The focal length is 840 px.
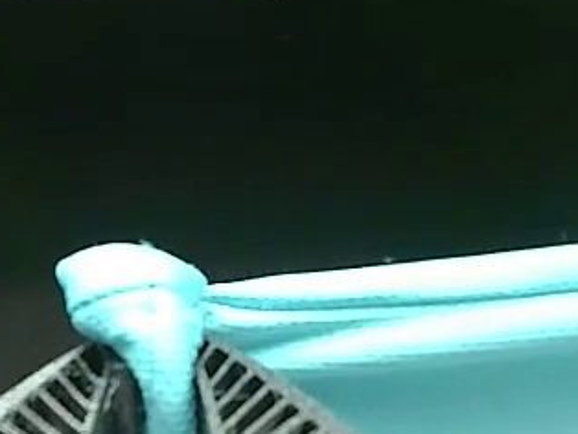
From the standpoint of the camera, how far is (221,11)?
434 millimetres

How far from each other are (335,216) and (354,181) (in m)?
0.020

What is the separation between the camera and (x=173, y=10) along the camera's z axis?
1.427 feet

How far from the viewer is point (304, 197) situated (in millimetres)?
381

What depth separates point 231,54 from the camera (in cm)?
42.1

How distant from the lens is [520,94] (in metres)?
0.410

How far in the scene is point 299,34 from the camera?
42.7 centimetres

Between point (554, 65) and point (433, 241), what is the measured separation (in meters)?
0.118

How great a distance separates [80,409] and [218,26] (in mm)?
346

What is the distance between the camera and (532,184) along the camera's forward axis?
0.386 m

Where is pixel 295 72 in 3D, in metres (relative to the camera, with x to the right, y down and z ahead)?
(0.003, -0.072, 0.415)

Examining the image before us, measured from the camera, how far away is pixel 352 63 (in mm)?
418

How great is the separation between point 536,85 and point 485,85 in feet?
0.079

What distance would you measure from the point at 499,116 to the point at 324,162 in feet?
0.283

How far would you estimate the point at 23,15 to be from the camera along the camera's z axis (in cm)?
43.3

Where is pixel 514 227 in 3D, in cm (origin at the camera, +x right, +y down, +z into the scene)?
(9.8, 0.4, 37.5)

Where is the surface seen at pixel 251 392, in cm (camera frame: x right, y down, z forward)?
(-0.5, 2.3, 11.2)

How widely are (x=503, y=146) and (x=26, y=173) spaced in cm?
22.3
